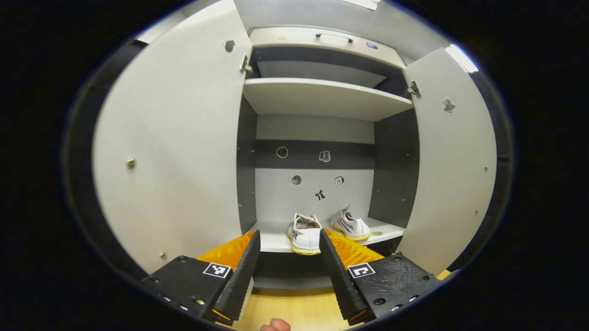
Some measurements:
Operator: Could you estimate how far the cabinet at (323, 97) is from the camera? [millimeters] Roughly is fine. Digits only.
Robot: 373
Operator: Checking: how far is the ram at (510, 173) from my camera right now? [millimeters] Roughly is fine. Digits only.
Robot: no ram in this image
Operator: The spot at (400, 158) is how far from the spot at (267, 107)? [millimeters] Roughly is fine. Digits only.
Robot: 487
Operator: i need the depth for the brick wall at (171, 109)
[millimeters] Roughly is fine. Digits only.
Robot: not in the image
